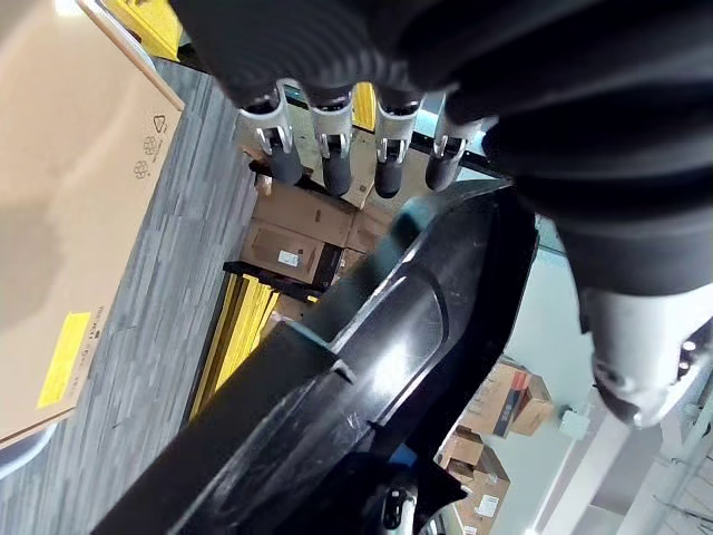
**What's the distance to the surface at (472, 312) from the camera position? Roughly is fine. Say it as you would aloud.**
two hundred forty-seven millimetres

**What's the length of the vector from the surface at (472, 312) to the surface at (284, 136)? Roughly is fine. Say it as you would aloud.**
one hundred seventy-two millimetres

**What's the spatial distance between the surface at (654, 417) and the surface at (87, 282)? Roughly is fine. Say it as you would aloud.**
four hundred seventy-four millimetres

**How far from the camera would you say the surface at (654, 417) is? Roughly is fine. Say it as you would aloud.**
one hundred thirty-six millimetres

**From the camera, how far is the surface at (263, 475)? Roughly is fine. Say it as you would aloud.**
one hundred fifty-nine millimetres

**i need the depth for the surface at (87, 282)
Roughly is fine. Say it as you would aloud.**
three hundred seventy-two millimetres

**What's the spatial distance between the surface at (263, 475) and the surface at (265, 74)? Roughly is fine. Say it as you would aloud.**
one hundred fifty-seven millimetres

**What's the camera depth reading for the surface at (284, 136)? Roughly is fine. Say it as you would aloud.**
one hundred forty-one millimetres

